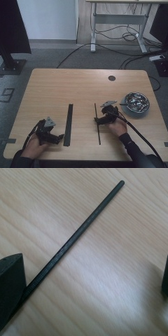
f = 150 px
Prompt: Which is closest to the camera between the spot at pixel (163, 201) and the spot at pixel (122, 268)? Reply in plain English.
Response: The spot at pixel (122, 268), it seems.

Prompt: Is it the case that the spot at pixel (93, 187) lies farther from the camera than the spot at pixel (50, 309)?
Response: yes

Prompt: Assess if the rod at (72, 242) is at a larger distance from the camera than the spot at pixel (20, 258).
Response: yes

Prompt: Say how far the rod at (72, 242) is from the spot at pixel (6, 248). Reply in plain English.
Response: Best guess: 4.7 cm.

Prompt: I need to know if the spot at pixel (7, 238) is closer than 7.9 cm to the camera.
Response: no

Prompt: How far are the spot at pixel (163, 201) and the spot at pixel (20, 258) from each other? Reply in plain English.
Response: They're about 11.8 cm apart.

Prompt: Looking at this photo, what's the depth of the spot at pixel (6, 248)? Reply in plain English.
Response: It's roughly 10.6 cm from the lens.

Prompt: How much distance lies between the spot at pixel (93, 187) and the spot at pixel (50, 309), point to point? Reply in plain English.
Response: That's roughly 10.2 cm.

